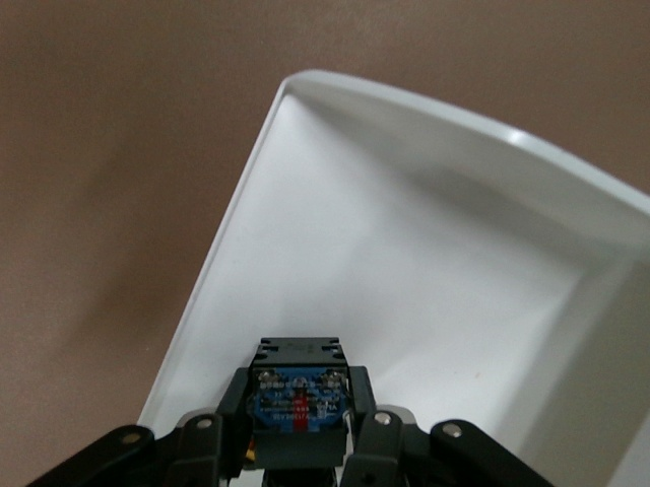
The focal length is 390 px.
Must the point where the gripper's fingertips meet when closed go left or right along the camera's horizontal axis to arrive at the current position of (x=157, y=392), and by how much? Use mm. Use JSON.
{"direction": "left", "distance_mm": 58}

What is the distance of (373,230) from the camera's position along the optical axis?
17.7cm

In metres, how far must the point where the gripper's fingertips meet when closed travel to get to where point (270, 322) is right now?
0.030

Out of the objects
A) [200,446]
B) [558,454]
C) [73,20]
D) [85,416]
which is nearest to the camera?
[200,446]

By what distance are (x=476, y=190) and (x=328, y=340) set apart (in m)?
0.094

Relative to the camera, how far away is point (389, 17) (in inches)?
9.23

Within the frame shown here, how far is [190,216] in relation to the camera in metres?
0.239

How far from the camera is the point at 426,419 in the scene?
0.609 ft

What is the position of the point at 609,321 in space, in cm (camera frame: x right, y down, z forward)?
(13.0, 3.5, 18.0)

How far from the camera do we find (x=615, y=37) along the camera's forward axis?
0.827 ft

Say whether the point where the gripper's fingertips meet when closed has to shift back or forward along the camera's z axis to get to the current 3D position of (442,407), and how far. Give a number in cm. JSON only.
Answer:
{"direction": "forward", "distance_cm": 2.3}

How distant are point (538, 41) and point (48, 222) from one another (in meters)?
0.321

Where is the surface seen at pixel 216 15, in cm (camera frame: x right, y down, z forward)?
(-6.3, -13.2, 22.4)

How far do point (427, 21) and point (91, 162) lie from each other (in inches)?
8.55

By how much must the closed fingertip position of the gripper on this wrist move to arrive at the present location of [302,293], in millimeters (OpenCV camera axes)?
(0, -38, 9)

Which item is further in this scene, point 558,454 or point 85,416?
point 85,416

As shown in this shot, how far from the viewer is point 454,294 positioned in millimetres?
186

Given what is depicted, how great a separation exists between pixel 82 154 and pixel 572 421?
0.295 m

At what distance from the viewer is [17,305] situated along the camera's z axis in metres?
0.236

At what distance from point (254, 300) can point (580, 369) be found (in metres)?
0.156

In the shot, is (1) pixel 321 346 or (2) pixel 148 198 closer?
(1) pixel 321 346

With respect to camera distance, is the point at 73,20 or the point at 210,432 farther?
the point at 73,20

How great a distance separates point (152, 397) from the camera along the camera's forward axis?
0.523ft

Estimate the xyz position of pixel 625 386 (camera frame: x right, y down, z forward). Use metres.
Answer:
(0.135, 0.064, 0.177)

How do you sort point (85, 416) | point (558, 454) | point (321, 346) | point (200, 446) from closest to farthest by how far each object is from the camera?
point (200, 446) → point (321, 346) → point (558, 454) → point (85, 416)

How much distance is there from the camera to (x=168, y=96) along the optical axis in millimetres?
227

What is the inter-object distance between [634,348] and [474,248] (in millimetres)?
82
